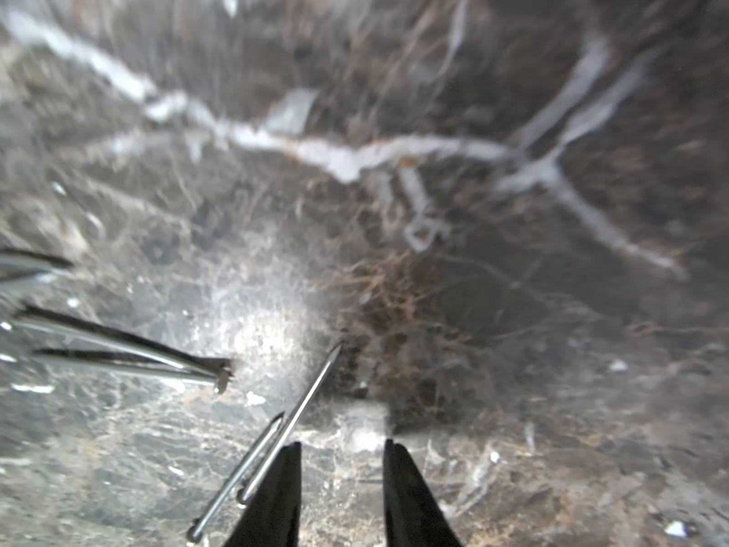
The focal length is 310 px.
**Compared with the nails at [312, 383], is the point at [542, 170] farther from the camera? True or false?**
false

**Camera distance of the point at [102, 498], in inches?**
approximately 4.8in

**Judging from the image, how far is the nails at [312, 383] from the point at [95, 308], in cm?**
approximately 7.5cm

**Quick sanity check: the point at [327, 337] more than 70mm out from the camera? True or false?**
true

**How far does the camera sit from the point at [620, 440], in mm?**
approximately 101mm

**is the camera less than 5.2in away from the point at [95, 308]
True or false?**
true

